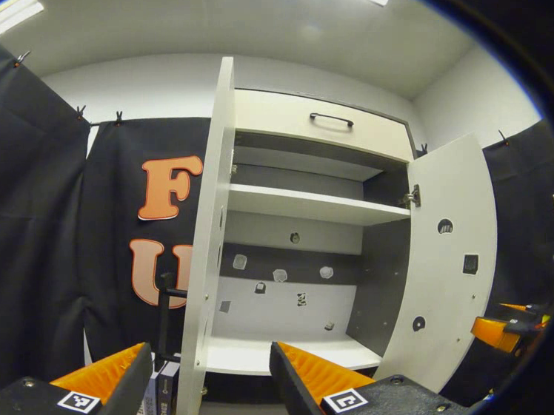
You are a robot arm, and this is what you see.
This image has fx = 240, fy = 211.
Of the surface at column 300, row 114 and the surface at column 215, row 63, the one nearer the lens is the surface at column 300, row 114.
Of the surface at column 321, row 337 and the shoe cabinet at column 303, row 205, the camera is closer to the shoe cabinet at column 303, row 205.
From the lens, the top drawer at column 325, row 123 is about 51 centimeters away.
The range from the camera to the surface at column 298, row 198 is 45 centimeters.
